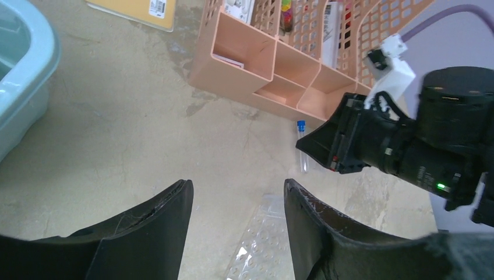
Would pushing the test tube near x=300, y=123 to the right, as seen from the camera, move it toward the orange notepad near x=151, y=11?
No

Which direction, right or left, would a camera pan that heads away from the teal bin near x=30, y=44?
Right

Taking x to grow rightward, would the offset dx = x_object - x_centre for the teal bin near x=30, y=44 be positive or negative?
Negative

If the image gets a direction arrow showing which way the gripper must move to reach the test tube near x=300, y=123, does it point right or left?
Right

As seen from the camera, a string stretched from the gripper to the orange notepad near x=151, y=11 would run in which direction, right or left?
Left

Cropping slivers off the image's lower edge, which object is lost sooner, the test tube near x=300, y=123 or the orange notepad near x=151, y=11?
The test tube

